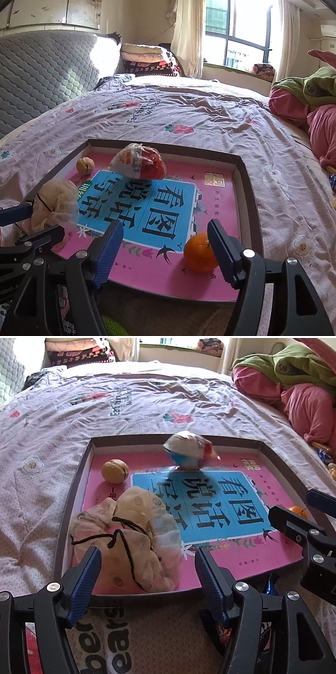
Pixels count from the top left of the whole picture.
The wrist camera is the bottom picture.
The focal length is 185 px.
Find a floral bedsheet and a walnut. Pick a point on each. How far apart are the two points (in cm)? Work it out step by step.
Floral bedsheet: pixel (3, 476), depth: about 21.0 cm
Walnut: pixel (115, 471), depth: about 21.0 cm
Gap across the image: about 17.9 cm
Depth gap = 21.0 - 21.0 = 0.0 cm
Distance = sqrt(gap across the image^2 + depth gap^2) = sqrt(17.9^2 + 0.0^2) = 17.9 cm
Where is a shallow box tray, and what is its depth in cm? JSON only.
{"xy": [266, 448], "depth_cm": 27.0}
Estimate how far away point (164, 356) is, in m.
2.03
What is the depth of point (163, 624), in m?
0.12
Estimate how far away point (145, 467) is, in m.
0.25
